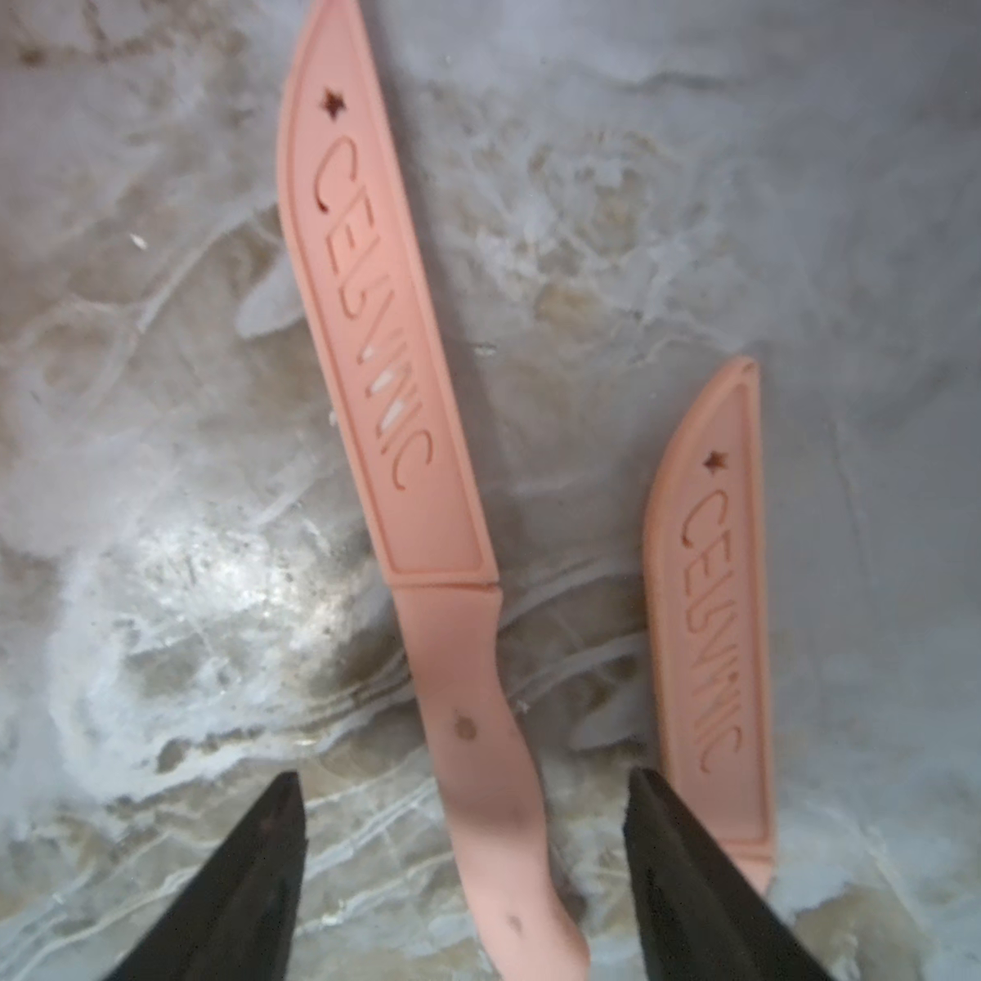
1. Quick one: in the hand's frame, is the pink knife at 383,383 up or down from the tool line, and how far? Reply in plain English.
Move 6.2 cm up.
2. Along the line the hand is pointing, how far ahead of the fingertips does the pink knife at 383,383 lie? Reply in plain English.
That'd be 2.5 cm.
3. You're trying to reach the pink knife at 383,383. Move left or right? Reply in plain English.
My answer: left.
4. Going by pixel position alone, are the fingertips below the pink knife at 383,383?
Yes.
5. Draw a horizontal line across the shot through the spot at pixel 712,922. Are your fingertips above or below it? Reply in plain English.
The fingertips appear above the spot at pixel 712,922 in the shot.
